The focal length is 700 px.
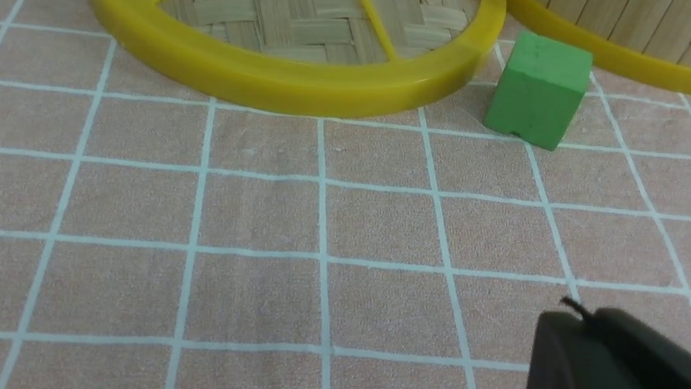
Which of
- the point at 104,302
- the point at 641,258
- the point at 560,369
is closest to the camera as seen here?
the point at 560,369

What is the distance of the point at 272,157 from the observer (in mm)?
293

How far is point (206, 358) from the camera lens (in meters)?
0.226

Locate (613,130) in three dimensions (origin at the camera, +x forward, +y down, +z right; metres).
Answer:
(0.350, -0.031, 0.130)

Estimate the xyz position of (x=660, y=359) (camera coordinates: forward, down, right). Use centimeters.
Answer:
(10.1, 2.3, 4.4)

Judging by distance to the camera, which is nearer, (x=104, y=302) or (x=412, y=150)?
(x=104, y=302)

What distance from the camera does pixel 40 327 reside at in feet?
0.725

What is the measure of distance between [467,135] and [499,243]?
0.207 ft

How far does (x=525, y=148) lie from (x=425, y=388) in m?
0.138

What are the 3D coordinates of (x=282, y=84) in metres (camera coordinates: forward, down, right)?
(0.304, -0.048, -0.027)

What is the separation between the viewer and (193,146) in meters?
0.289

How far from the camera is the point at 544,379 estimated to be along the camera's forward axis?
0.359ft

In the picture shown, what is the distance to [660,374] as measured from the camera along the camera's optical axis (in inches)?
3.83

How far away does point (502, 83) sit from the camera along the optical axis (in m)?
0.318

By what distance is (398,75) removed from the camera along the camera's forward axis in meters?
0.322

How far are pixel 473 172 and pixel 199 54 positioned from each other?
13.1cm

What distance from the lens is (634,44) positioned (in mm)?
369

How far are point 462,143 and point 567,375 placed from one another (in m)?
0.231

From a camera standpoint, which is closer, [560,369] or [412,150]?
[560,369]

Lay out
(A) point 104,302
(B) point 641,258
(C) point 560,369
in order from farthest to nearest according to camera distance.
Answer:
(B) point 641,258 → (A) point 104,302 → (C) point 560,369

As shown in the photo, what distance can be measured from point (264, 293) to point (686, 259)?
0.583ft

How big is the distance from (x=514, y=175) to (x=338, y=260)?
0.099 meters

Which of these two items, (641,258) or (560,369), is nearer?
(560,369)
